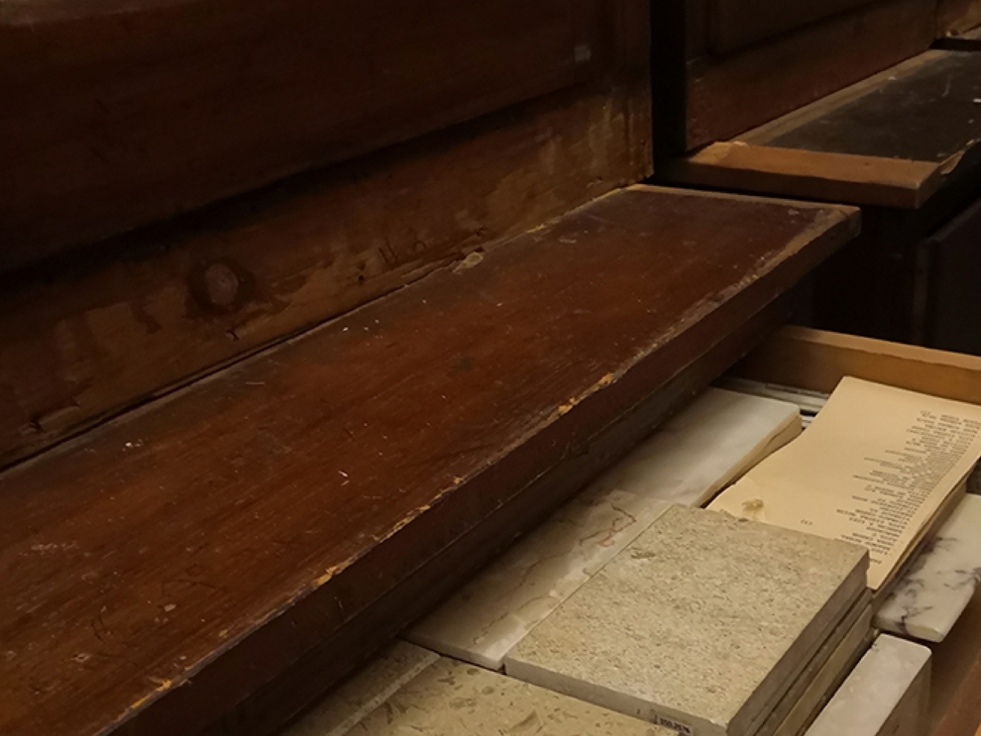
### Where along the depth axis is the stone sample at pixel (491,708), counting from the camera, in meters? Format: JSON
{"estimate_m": 1.01}

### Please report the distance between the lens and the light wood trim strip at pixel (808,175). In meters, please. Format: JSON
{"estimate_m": 1.44}

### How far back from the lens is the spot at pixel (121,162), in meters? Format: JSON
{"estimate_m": 1.03}

